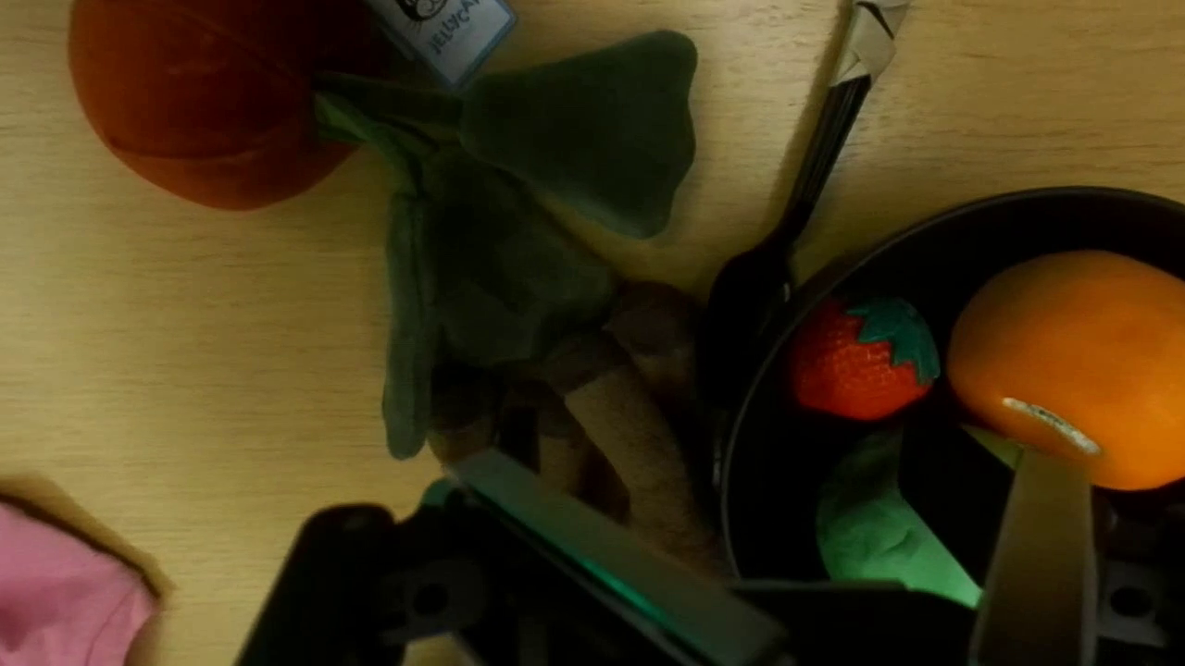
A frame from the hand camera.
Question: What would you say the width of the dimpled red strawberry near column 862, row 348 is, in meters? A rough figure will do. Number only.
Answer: 0.04

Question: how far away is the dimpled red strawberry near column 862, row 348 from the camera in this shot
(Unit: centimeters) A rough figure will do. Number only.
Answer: 20

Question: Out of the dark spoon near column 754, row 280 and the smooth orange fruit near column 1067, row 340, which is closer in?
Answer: smooth orange fruit

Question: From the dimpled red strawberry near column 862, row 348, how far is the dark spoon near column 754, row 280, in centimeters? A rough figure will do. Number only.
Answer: 5

